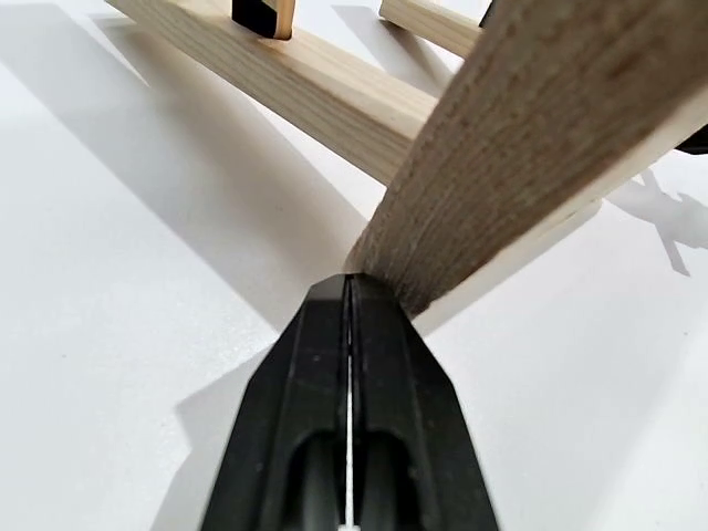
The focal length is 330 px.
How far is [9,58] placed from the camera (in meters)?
0.153

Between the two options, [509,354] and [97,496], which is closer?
[97,496]

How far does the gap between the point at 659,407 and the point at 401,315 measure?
17.4cm

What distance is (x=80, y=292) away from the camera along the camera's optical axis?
0.367ft

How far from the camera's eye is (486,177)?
61 millimetres

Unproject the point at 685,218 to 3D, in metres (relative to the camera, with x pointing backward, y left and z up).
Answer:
(-0.264, -0.265, 0.044)

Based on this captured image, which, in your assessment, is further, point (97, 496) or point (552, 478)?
point (552, 478)

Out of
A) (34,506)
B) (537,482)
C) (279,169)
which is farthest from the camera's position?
(279,169)

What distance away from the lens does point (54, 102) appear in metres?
0.148

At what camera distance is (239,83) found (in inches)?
5.14

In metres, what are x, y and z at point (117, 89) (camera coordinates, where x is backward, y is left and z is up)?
(-0.164, 0.115, 0.091)

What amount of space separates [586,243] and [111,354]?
249mm

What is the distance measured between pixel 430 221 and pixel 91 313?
112 mm

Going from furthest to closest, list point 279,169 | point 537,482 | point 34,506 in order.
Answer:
point 279,169, point 537,482, point 34,506

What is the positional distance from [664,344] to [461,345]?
128 mm

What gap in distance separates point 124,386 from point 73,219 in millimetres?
67

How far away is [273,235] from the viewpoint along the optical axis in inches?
5.83

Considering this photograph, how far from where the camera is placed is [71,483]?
3.44 inches

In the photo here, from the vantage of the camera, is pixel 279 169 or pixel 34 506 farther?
pixel 279 169

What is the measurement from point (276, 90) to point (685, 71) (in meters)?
0.114

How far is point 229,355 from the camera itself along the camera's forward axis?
0.116 meters

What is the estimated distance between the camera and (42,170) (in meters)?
0.130

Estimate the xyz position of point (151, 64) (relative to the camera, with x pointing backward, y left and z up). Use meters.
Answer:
(-0.181, 0.109, 0.113)
